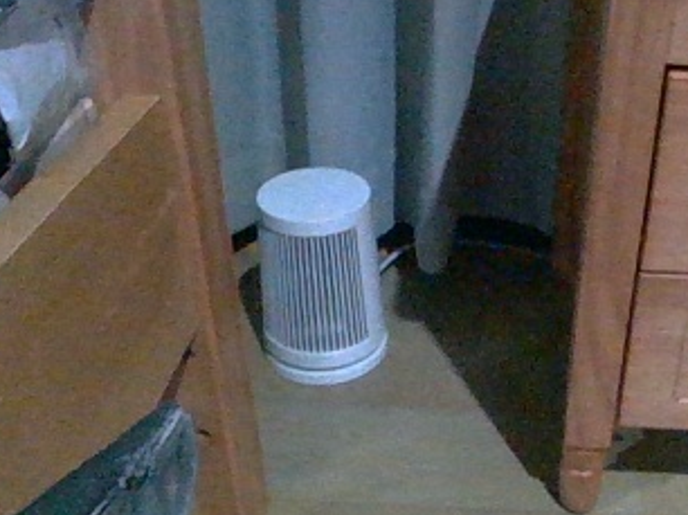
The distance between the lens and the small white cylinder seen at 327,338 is 91 cm.
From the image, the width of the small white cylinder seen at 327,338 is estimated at 11 cm.
